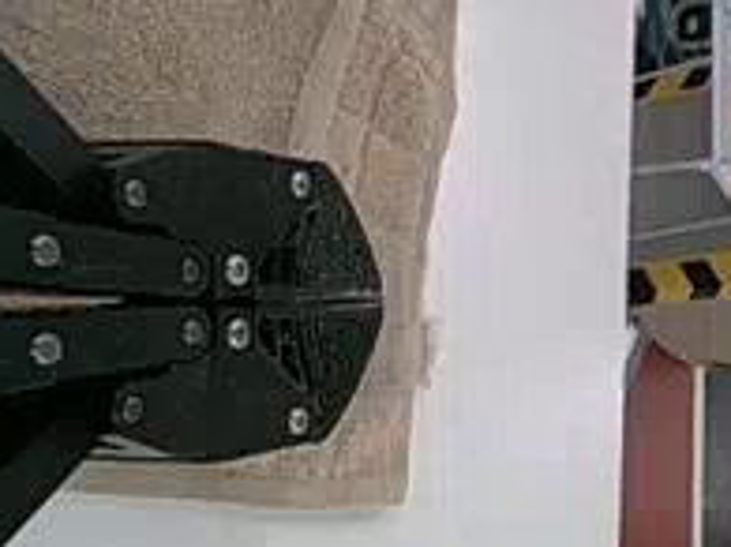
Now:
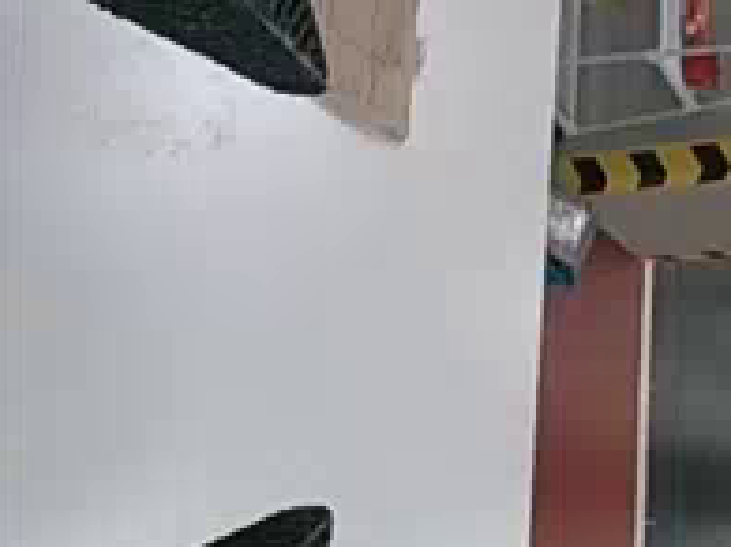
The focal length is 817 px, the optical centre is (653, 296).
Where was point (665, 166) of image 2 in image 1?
[719, 277]
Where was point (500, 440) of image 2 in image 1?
out of view
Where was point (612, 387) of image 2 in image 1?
[664, 507]
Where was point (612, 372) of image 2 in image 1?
[664, 490]
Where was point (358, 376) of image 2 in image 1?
out of view
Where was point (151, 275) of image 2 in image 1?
out of view
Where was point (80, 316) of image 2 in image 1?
out of view
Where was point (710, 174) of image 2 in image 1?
out of view
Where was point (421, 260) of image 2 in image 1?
out of view
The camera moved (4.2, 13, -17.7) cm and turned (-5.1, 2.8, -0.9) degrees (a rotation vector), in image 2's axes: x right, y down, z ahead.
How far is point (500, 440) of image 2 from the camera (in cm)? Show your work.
In image 1: out of view, so can't triangulate
Depth ≈ 53.2 cm
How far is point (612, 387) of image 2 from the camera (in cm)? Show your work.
In image 1: (664, 507)
Lens distortion: small
Corrected for the turn = (664, 507) rotated by (5.1, -2.8, 0.9) degrees = (622, 431)
Parallax in y = 431 − 387 = 44 px
Pixels from centre = 431 − 296 = 135 px
Depth = (focal length × move down − pixels from centre × move ahead) ÷ parallax = (817 × 13 − 135 × (-17.7)) ÷ 44 = (10621 − (-2389.5)) ÷ 44 = 13010.5 ÷ 44 = 295.7 cm
